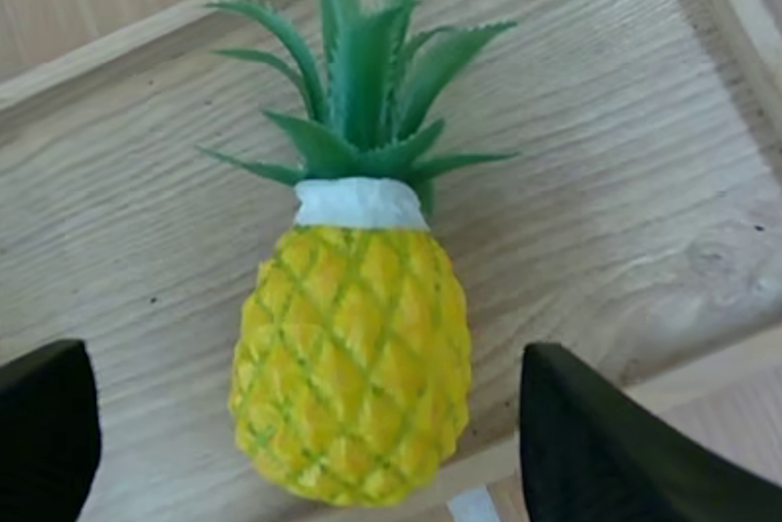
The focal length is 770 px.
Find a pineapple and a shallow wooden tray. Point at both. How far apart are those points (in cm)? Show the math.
Pineapple: pixel (351, 377), depth ≈ 16.0 cm
Shallow wooden tray: pixel (684, 229), depth ≈ 21.1 cm
Offset across the image ≈ 9.3 cm
Depth offset = 21.1 - 16.0 = 5.1 cm
Distance = sqrt(offset across the image^2 + depth offset^2) = sqrt(9.3^2 + 5.1^2) = 10.6 cm
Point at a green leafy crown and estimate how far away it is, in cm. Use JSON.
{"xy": [359, 130], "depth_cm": 17.6}
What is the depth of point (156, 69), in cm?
24.5
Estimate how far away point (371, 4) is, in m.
0.239
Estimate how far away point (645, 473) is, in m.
0.074
